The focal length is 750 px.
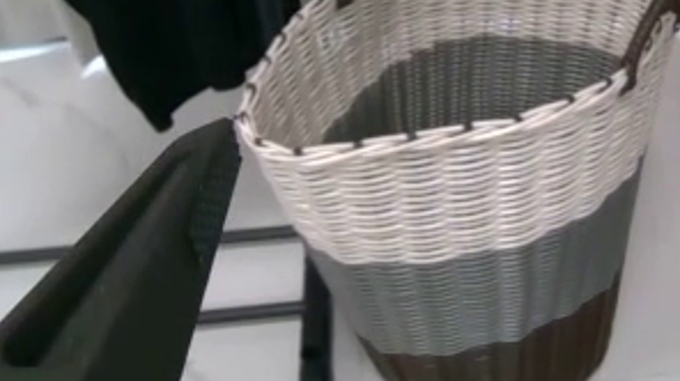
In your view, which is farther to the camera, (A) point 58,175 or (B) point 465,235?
(A) point 58,175

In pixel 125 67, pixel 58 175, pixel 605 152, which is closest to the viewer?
pixel 605 152

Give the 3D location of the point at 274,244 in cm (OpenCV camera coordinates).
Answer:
(-9.1, 7.6, 110.8)

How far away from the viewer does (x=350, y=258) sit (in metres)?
0.648

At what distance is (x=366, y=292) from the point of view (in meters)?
0.687

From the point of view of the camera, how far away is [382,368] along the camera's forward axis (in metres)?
0.855

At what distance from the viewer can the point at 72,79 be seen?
145.7cm

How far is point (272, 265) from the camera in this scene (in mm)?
1081

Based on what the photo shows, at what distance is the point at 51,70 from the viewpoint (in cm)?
148.6

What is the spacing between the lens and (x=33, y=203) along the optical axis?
4.008ft

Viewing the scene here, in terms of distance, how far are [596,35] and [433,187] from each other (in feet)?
1.459

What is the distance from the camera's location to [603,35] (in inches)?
34.73

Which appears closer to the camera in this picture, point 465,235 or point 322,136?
point 465,235

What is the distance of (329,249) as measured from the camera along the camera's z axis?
25.75 inches

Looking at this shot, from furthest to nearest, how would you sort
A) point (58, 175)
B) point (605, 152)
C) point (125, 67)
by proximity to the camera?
point (58, 175) > point (125, 67) > point (605, 152)

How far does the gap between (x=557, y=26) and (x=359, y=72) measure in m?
0.271

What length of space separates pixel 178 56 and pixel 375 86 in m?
0.218

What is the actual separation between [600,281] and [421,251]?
24.8 cm

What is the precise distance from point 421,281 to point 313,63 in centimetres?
23.5

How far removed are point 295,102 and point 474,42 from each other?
314 millimetres

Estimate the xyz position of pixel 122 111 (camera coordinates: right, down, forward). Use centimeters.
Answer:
(-37.5, -14.2, 137.5)

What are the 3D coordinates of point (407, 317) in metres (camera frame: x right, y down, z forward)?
(0.064, 0.118, 0.702)
